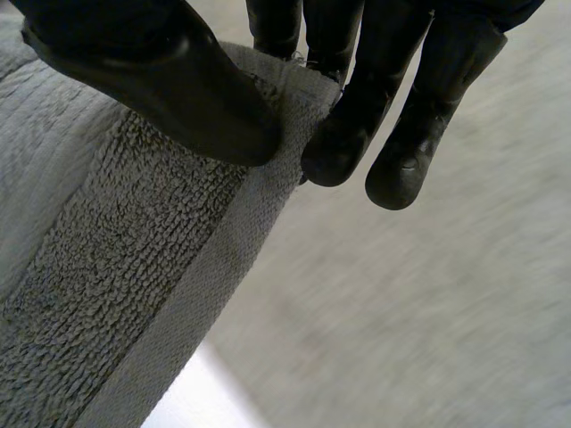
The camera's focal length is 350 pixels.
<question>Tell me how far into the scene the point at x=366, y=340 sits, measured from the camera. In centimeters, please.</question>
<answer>It's about 55.1 cm away.</answer>
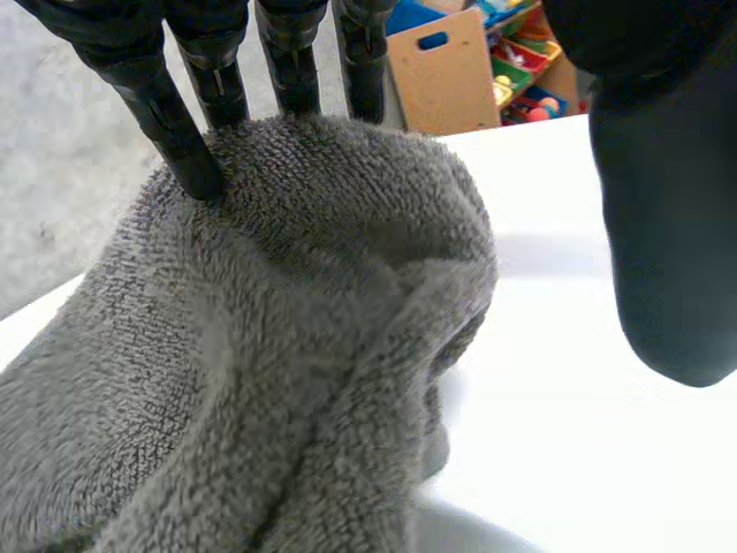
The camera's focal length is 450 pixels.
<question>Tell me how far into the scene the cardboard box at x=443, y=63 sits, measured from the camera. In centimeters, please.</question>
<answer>It's about 117.6 cm away.</answer>
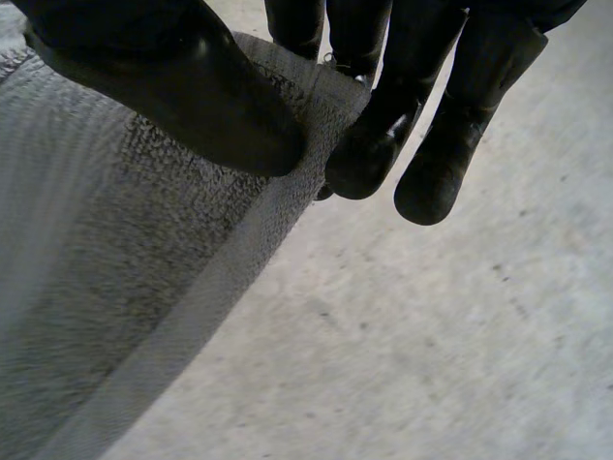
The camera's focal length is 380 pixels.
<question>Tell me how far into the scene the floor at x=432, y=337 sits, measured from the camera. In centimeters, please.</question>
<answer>It's about 59.9 cm away.</answer>
